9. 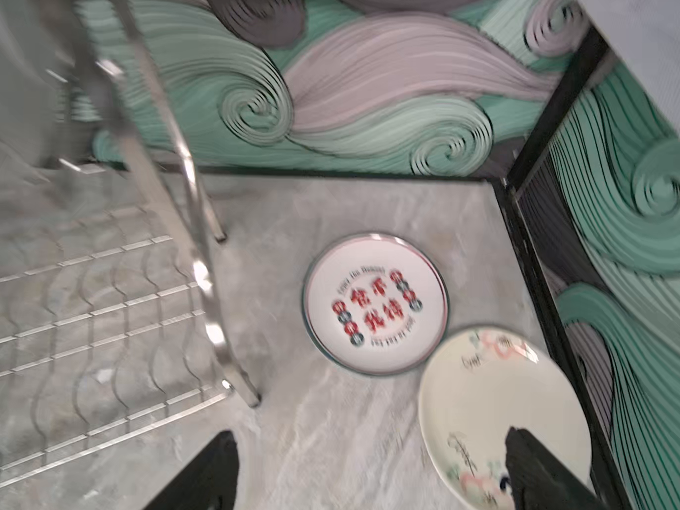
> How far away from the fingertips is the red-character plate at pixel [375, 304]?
The fingertips are 368 millimeters from the red-character plate at pixel [375, 304].
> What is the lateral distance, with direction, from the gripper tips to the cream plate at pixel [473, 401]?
129 millimeters right.
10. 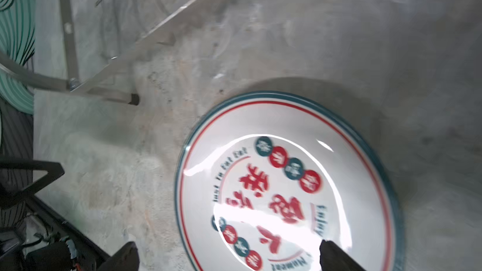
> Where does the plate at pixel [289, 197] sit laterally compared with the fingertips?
Roughly 58 millimeters right.
